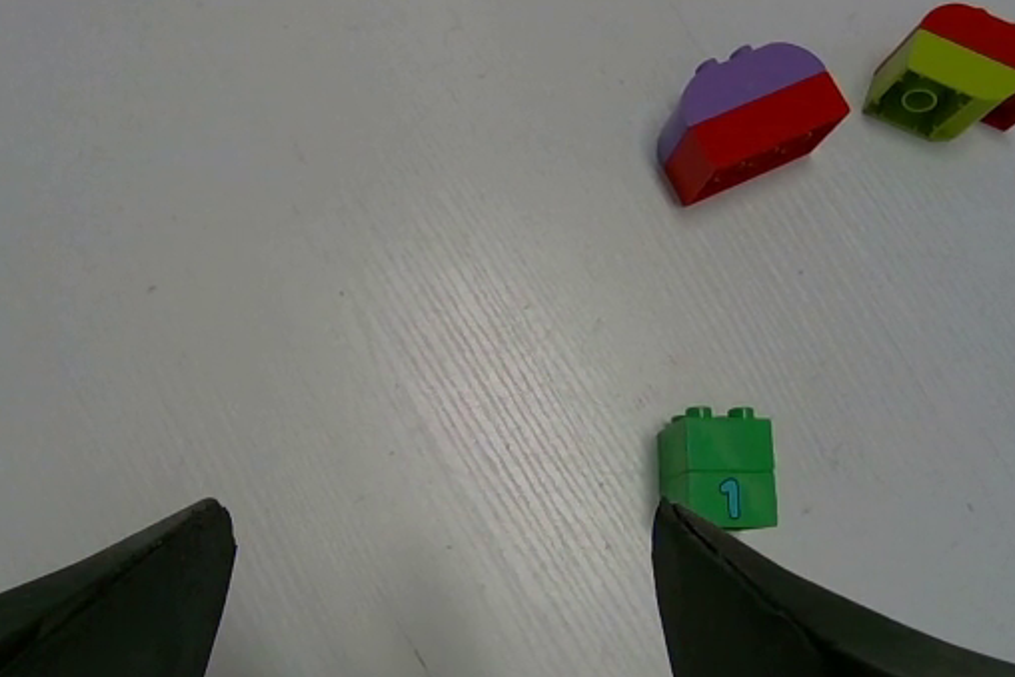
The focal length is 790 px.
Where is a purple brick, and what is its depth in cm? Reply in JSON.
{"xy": [756, 72], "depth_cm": 29.9}
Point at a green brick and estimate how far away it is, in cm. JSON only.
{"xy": [738, 500], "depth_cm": 27.1}
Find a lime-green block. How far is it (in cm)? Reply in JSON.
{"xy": [938, 86], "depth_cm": 31.4}
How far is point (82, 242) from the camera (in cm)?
29.9
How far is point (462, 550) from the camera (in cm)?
29.1
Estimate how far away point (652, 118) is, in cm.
32.7
